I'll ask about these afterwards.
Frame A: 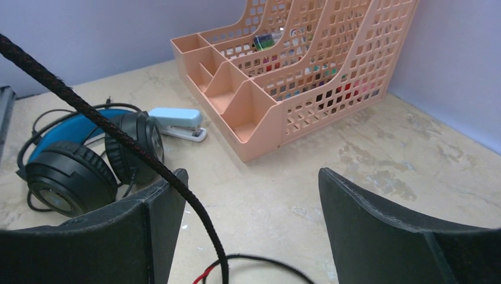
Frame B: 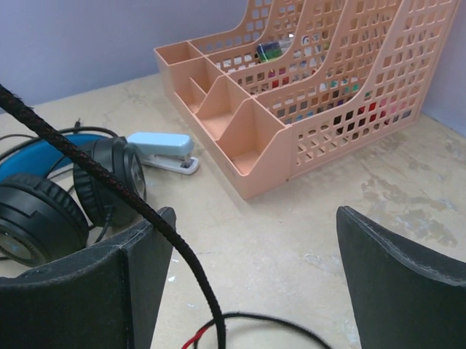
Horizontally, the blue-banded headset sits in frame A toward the left.
